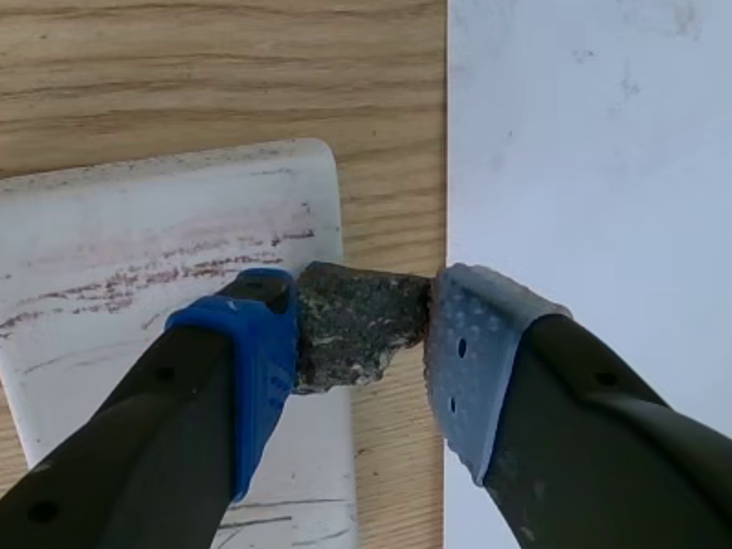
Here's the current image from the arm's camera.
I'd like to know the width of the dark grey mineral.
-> 2.3 centimetres.
